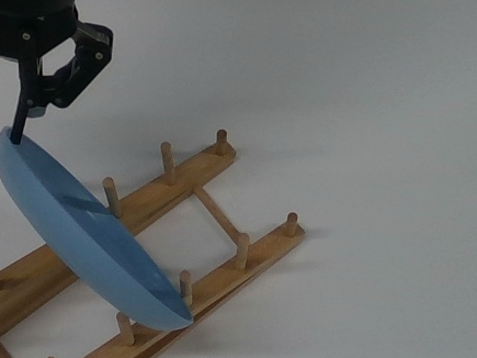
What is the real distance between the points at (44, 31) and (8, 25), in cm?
2.2
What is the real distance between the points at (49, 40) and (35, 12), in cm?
4.4
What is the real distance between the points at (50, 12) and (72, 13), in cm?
4.3
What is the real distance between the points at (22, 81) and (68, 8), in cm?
6.6
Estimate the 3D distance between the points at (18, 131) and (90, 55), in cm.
8.5
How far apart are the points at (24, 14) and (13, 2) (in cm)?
1.0
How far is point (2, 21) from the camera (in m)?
0.611
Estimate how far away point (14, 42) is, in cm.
62.2
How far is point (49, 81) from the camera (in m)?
0.661
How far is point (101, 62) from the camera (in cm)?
63.5
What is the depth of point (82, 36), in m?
0.631
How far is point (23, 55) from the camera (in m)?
0.622
